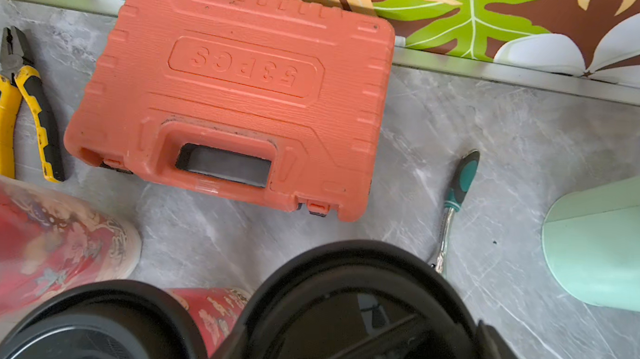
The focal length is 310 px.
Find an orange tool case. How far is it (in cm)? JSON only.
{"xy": [254, 73], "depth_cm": 28.6}
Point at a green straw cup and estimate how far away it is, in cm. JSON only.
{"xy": [638, 241], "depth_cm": 21.5}
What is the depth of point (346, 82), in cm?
28.8
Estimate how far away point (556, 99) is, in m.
0.358
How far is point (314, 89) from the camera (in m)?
0.285
